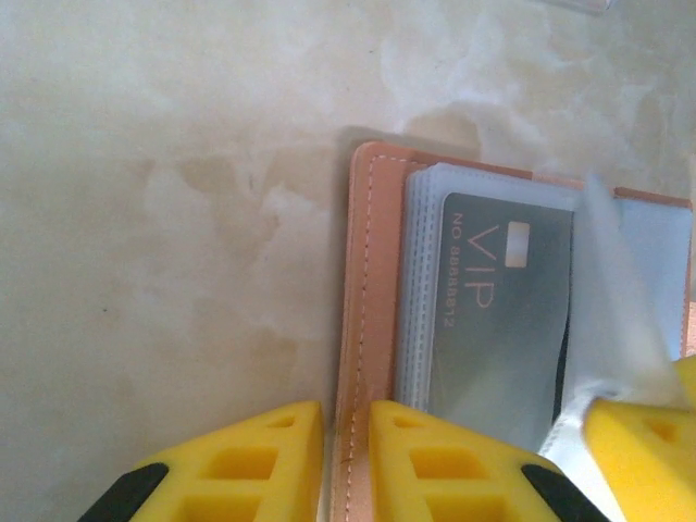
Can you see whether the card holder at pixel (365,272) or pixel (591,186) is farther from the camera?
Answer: Of the card holder at pixel (365,272) and pixel (591,186), the more remote from the camera is pixel (591,186).
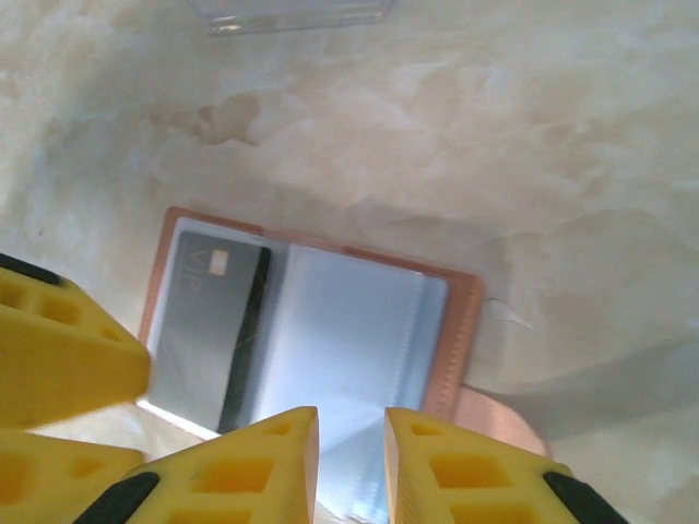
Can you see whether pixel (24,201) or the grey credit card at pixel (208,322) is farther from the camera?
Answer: Of pixel (24,201) and the grey credit card at pixel (208,322), the more remote from the camera is pixel (24,201).
